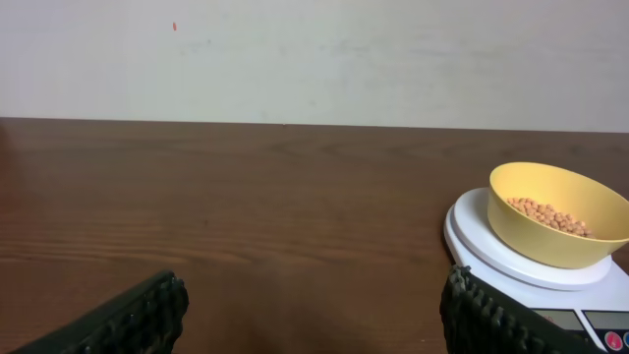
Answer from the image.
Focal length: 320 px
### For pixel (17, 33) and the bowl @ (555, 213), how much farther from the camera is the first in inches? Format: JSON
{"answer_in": 7.4}

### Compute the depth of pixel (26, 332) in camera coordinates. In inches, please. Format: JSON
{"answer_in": 9.7}

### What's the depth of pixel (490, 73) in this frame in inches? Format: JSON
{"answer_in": 23.1}

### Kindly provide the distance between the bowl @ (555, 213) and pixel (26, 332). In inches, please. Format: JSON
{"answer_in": 19.2}

